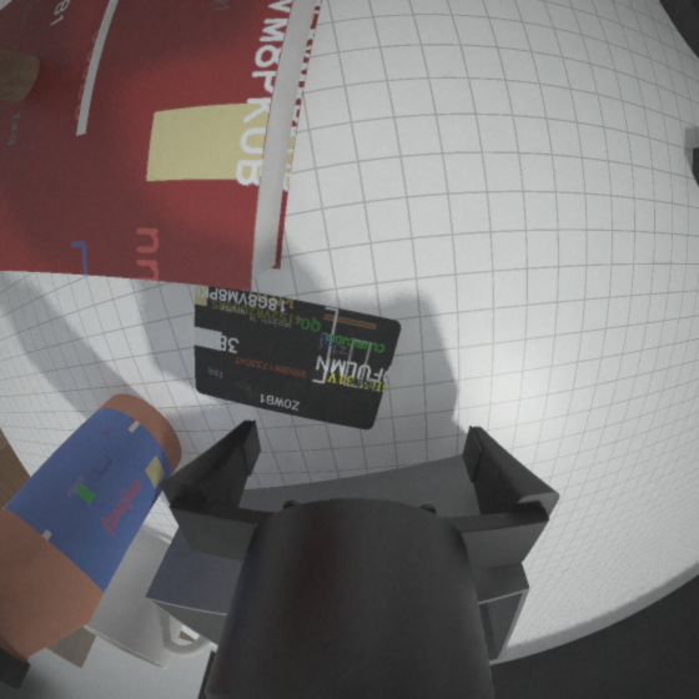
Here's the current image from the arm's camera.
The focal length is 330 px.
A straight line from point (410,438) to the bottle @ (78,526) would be 0.151 metres long.
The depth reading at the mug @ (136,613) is 0.149 metres.
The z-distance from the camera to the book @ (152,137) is 0.071 metres.
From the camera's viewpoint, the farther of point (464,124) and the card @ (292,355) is the card @ (292,355).
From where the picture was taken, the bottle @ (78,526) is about 0.083 metres away.
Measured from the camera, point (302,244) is 0.117 metres away.
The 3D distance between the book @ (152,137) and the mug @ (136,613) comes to 0.282 metres.
